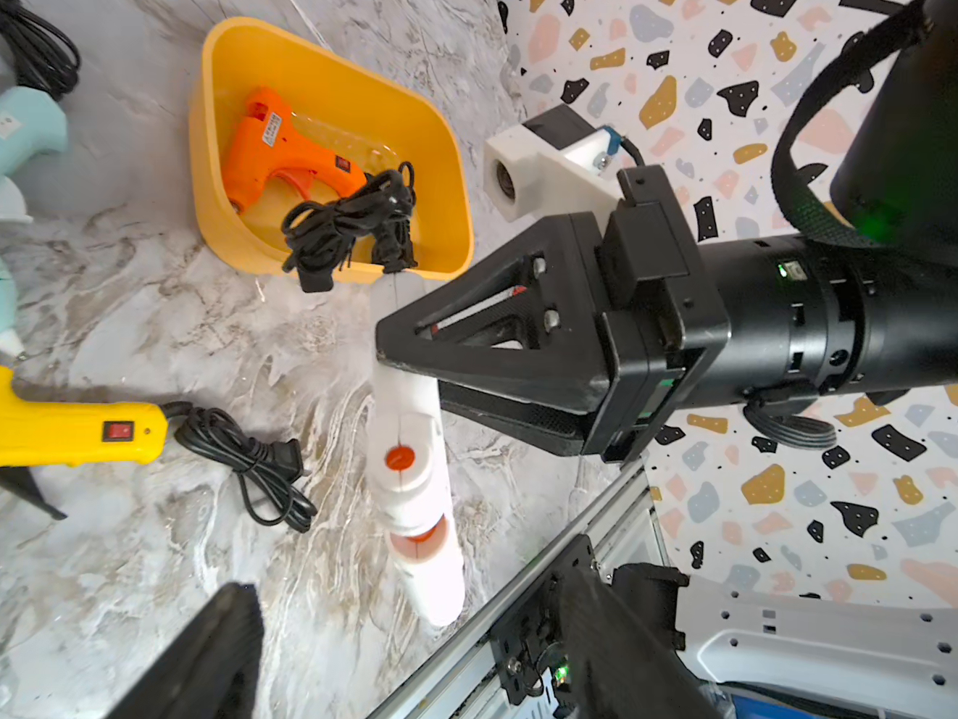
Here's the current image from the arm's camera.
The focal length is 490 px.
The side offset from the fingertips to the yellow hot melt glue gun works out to 19.5 cm left.
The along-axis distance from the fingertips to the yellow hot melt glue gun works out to 12.4 cm.
